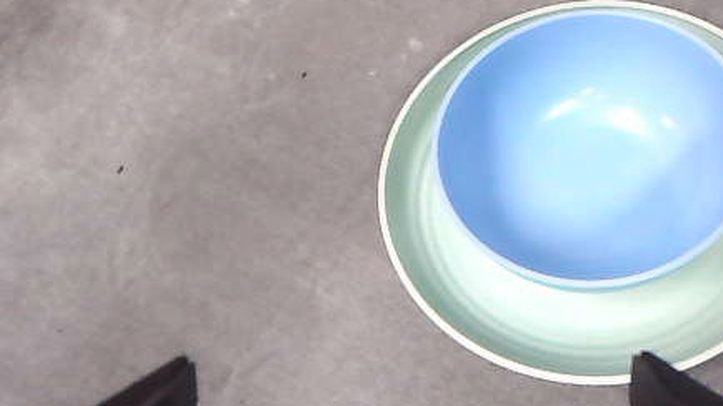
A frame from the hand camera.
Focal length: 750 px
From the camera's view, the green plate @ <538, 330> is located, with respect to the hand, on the right.
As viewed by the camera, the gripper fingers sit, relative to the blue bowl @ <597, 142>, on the left.
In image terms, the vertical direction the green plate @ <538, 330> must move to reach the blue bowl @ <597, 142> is up.
